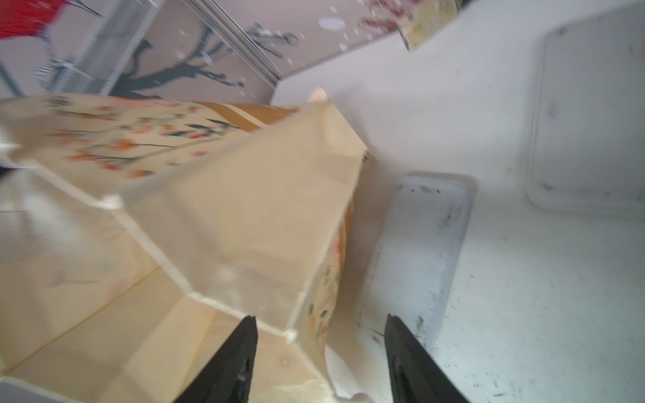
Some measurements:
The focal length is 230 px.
### What lateral offset do the fingertips have to make up to be aligned with the pale case at (418, 251) in inches? Digits only. Count right as positive.
4.3

### Say the depth of the pale case at (418, 251). [inches] Digits only.
10.2

